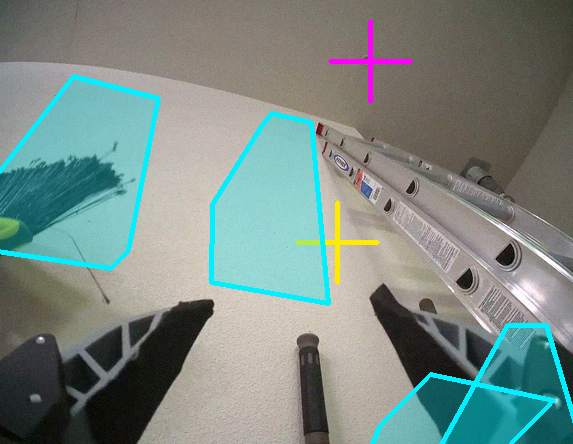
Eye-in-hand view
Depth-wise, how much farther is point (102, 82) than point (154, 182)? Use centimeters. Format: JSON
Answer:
{"result_cm": 66.9}
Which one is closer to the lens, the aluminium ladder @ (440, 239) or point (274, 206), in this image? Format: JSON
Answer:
{"result": "aluminium ladder @ (440, 239)"}
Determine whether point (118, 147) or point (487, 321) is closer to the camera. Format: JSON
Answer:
{"result": "point (487, 321)"}
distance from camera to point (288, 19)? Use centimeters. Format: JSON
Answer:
{"result_cm": 164.2}
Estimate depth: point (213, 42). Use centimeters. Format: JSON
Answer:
{"result_cm": 170.7}
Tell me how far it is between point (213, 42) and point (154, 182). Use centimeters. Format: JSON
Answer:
{"result_cm": 142.6}
